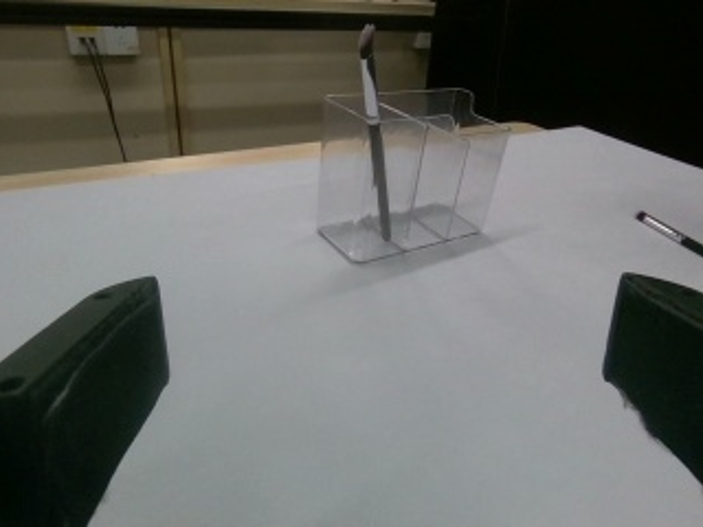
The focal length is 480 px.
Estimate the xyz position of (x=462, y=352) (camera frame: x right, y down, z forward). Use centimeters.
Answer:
(6.1, 4.9, 26.5)

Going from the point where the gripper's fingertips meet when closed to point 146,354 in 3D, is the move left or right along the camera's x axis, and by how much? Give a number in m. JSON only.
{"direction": "left", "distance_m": 0.041}

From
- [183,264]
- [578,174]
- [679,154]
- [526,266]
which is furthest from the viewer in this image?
[679,154]

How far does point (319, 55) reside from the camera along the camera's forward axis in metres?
1.628

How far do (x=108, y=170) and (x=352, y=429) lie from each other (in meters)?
0.407

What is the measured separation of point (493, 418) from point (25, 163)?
1464 mm

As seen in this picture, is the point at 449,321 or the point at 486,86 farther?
the point at 486,86

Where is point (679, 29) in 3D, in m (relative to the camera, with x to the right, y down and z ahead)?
(0.711, -0.507, 1.042)

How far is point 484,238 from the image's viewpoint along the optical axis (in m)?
0.385

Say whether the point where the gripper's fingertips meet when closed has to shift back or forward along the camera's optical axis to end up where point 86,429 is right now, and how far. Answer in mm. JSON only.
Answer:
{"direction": "back", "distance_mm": 51}

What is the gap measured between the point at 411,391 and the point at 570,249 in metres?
0.217

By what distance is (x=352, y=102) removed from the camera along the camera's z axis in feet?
1.075

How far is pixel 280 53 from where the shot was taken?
5.072 feet

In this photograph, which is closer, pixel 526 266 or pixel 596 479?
pixel 596 479

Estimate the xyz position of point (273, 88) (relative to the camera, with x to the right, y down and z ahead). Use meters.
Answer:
(-0.264, -0.588, 1.596)

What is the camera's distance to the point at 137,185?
1.322ft

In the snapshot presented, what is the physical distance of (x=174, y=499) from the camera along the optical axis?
7.02 inches

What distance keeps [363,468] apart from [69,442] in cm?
15.8

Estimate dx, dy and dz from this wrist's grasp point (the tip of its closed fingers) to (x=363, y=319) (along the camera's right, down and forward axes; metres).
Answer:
(0.000, 0.026, 0.168)

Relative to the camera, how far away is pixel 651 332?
0.075m

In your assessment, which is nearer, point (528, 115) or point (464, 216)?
point (464, 216)

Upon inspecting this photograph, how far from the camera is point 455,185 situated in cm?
34.2

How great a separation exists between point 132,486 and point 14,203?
0.935 ft

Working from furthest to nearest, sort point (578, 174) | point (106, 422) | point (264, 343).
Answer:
point (578, 174)
point (264, 343)
point (106, 422)

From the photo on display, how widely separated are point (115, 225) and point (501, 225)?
30.9cm

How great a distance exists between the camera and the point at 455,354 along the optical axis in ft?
0.865

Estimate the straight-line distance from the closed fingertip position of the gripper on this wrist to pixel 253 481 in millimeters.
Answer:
118
